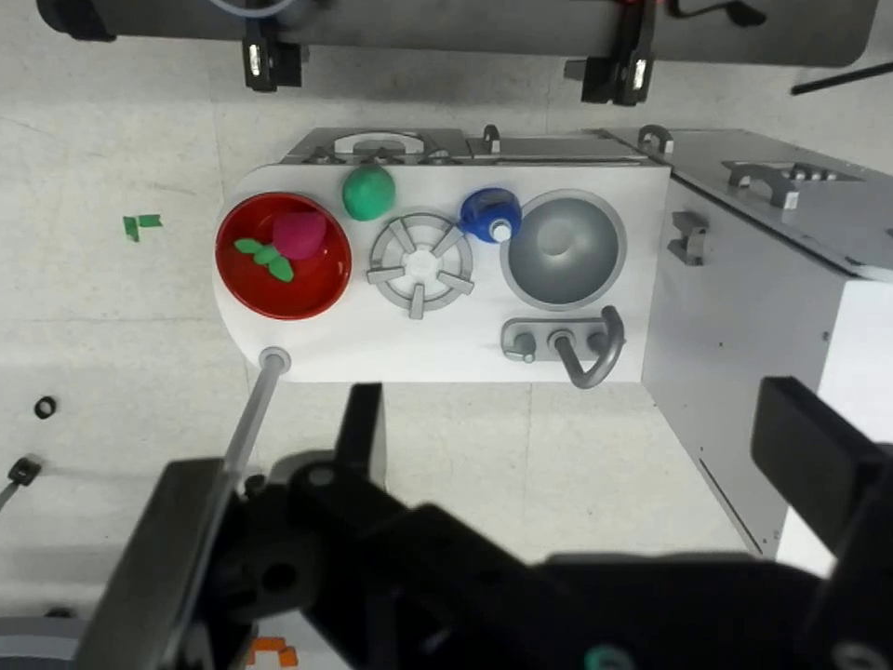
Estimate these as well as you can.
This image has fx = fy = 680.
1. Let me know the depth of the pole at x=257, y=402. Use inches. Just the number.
33.0
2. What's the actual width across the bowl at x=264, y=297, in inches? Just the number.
6.2
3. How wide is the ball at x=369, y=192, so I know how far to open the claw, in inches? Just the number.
2.5
